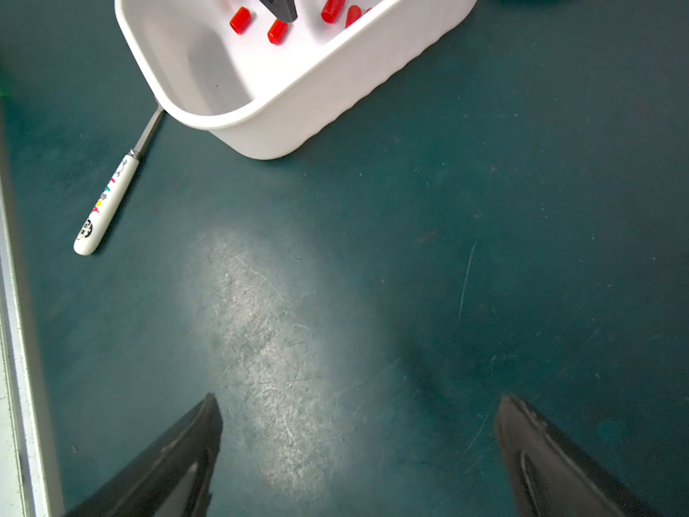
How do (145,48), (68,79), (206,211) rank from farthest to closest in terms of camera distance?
(68,79) > (206,211) > (145,48)

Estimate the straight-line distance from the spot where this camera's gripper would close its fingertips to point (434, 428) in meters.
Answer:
0.104

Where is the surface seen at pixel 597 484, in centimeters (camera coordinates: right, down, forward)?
(5.4, 4.5, 6.1)

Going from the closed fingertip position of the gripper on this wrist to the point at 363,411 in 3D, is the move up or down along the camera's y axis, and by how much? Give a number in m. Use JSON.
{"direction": "down", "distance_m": 0.040}

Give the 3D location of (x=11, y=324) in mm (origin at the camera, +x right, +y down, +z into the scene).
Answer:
(-271, 50, 245)

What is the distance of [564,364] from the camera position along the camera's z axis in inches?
6.61

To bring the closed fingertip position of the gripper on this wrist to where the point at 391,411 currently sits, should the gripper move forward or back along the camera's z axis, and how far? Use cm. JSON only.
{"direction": "forward", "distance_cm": 8.5}

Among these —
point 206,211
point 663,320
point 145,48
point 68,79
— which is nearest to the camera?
point 663,320

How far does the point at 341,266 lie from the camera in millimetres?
205

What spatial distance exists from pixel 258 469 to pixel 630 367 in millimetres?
230

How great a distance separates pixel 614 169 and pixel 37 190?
46.5 centimetres

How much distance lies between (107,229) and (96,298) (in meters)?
0.053

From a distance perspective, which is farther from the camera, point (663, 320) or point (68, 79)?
point (68, 79)

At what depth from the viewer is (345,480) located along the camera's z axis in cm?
17.8

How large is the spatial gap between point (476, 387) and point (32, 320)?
0.342 meters

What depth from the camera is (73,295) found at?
241 millimetres

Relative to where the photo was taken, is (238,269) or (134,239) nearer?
(238,269)

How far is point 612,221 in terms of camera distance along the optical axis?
177 millimetres

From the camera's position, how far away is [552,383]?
0.167 metres

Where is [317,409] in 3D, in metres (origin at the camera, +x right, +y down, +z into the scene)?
(-0.017, 0.091, 0.189)

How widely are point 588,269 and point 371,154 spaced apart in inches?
6.20

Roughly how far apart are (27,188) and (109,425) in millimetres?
220

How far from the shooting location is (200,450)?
0.281ft

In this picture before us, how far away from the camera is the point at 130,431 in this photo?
0.687 ft

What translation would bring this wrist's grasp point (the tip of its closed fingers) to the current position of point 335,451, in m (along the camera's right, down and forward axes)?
(-0.009, 0.063, 0.086)

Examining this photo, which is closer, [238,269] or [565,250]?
[565,250]

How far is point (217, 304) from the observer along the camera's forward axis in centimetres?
21.6
